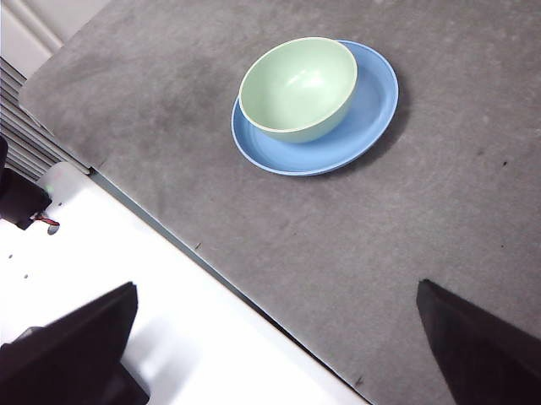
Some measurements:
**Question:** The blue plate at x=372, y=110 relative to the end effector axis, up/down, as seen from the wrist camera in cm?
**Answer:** Up by 1.2 cm.

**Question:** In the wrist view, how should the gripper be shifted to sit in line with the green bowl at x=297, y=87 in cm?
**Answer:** Right by 2.6 cm and up by 3.3 cm.

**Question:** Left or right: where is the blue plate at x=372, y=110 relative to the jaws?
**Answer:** Right.

